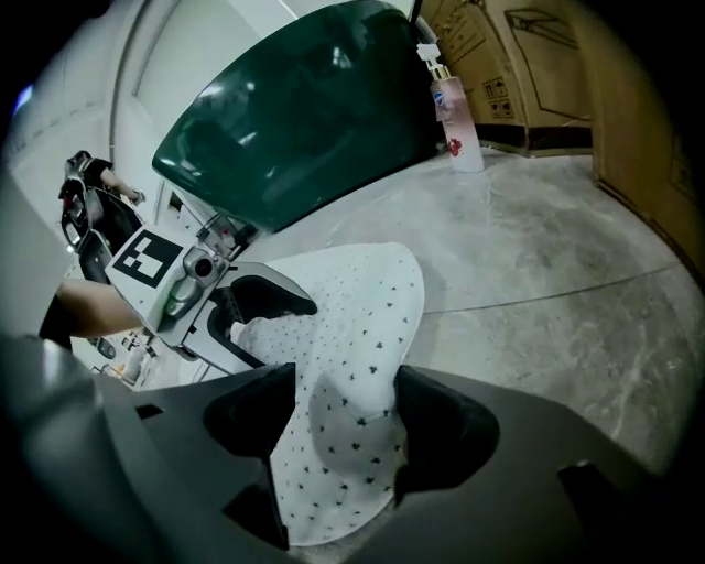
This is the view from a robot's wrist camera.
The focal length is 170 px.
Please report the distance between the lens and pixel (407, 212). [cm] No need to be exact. From the viewpoint of this photo, pixel (407, 212) is 25 centimetres away.
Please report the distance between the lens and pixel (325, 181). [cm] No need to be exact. From the viewpoint of this photo, pixel (325, 181) is 47 centimetres away.
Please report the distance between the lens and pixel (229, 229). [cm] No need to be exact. From the viewpoint of this photo, pixel (229, 229) is 86 centimetres away.
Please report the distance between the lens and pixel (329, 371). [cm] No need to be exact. From the viewpoint of this photo, pixel (329, 371) is 12 centimetres away.
